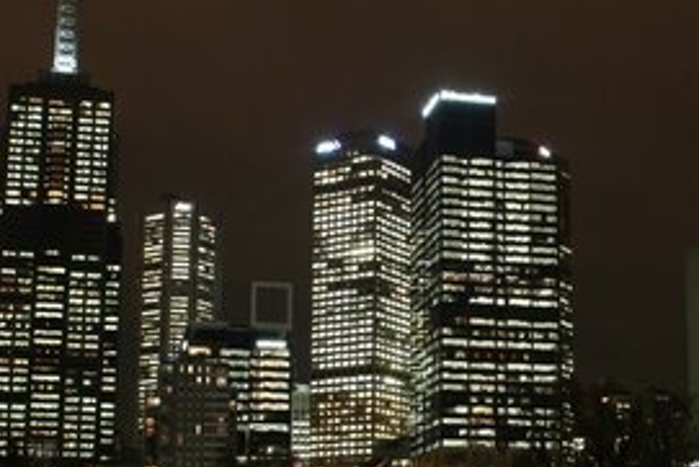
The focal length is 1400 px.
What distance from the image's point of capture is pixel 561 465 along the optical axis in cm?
7356

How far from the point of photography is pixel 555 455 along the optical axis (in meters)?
76.6

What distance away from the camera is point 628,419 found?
71.2 meters

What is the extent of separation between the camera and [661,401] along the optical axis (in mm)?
73491

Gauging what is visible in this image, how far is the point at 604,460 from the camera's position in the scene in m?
69.7

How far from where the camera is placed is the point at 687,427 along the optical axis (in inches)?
3060

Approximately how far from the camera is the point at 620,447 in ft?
226
